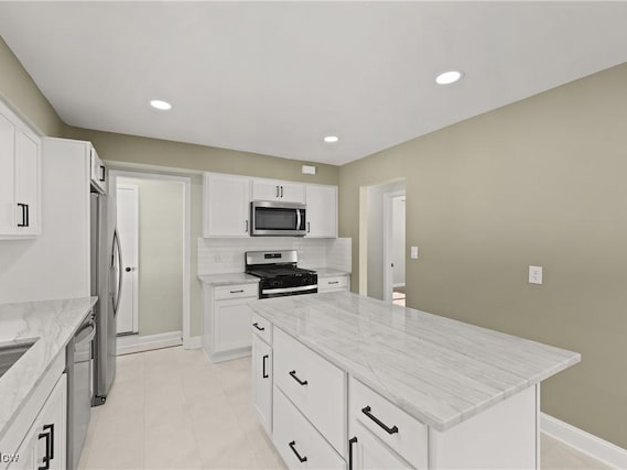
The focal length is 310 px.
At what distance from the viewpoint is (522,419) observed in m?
1.12

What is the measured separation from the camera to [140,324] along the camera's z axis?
13.1 ft

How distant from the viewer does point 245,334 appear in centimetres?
351

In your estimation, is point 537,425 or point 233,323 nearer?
point 537,425

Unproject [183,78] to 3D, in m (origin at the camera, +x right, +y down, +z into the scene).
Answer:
(-0.89, -1.07, 2.12)

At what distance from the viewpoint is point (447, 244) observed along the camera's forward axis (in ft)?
9.84

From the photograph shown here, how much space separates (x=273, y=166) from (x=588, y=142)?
3.16 meters

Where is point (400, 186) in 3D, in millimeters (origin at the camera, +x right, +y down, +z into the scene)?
(1405, -785, 5062)

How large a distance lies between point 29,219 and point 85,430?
1.40 meters

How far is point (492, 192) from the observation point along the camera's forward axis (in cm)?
263

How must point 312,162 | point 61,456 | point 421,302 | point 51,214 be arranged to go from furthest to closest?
point 312,162 > point 421,302 > point 51,214 > point 61,456

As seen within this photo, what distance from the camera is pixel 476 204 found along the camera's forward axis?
108 inches

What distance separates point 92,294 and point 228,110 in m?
1.85

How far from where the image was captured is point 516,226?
2.44m

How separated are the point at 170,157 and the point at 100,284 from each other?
163cm

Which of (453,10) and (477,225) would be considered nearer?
(453,10)

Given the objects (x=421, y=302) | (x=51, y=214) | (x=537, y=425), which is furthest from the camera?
(x=421, y=302)

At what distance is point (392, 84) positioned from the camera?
2.20m

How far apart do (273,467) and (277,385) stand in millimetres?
496

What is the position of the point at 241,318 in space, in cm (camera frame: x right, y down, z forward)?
(-81, 94, 348)

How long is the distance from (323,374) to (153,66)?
6.82 ft

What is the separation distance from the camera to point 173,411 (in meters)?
2.44

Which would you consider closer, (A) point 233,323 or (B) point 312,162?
(A) point 233,323
